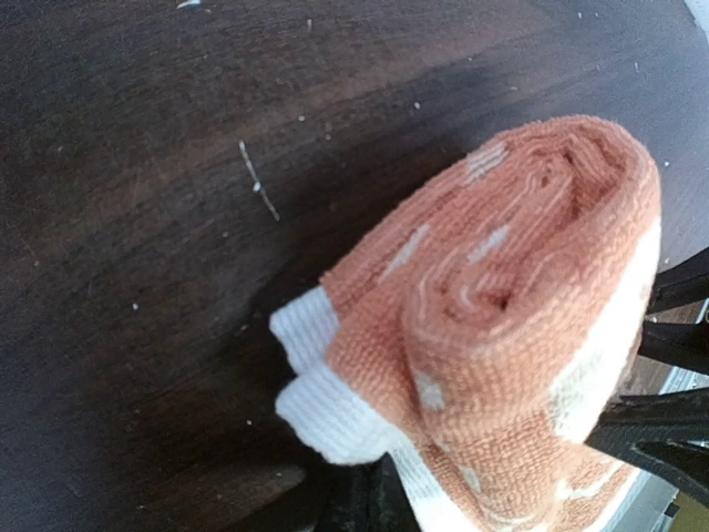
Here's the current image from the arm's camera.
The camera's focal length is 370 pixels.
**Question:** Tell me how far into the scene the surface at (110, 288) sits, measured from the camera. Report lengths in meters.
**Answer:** ~0.062 m.

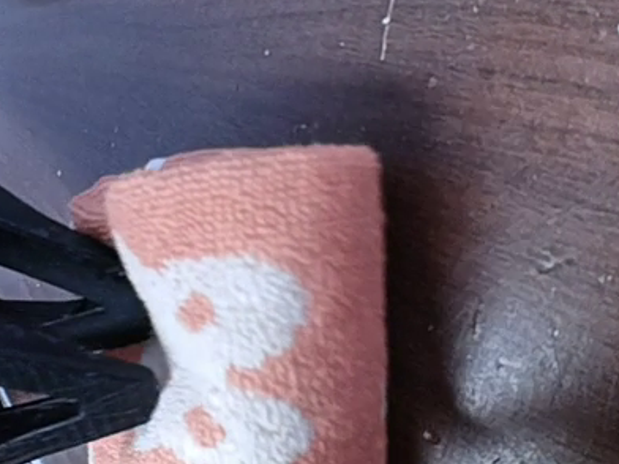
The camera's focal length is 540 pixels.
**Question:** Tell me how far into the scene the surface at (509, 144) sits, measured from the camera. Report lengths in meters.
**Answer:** ~0.084 m.

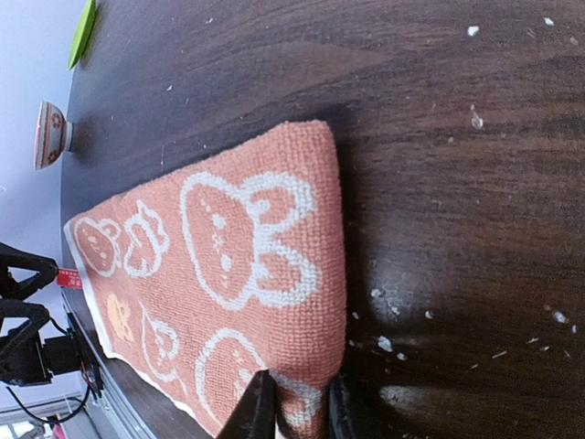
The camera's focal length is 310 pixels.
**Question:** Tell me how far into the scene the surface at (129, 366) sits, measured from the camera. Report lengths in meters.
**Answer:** ~0.238 m.

